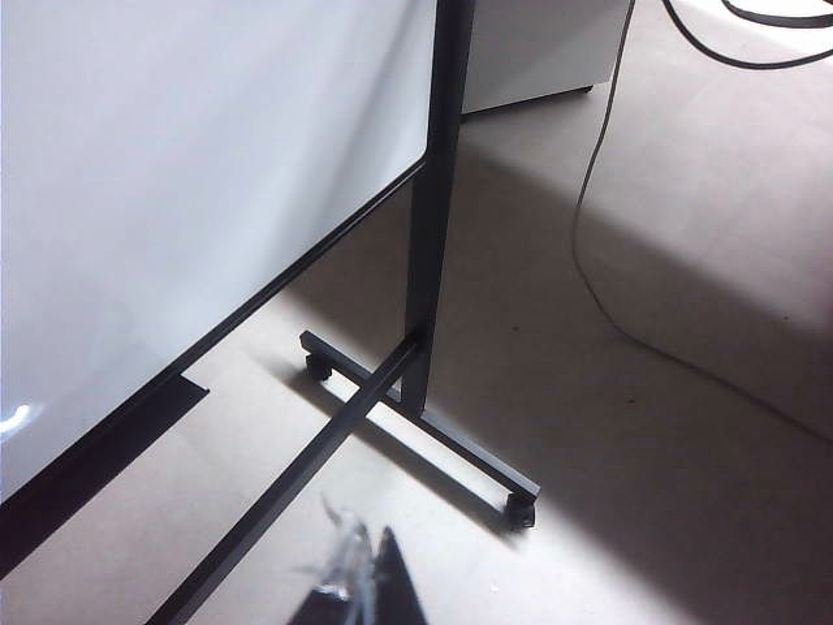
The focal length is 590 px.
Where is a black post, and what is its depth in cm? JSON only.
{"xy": [437, 182], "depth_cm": 63.1}
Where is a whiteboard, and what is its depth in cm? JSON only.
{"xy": [189, 139], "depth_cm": 33.2}
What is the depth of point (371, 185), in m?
0.527
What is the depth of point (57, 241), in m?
0.296
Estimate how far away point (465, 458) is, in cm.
104.6
